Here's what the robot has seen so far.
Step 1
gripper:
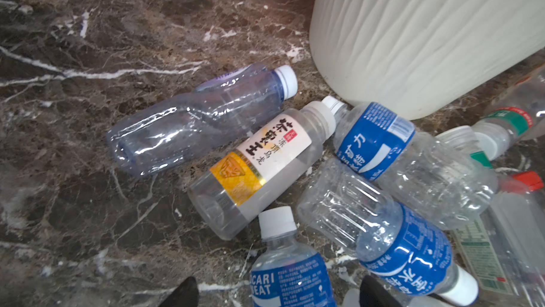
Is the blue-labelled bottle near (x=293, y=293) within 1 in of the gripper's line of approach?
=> No.
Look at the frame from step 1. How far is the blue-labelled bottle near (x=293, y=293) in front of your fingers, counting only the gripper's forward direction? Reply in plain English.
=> Something like 1 in.
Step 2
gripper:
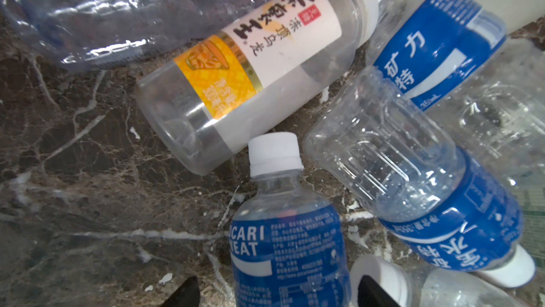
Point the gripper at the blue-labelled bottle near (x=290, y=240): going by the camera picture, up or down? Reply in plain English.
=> It's up.
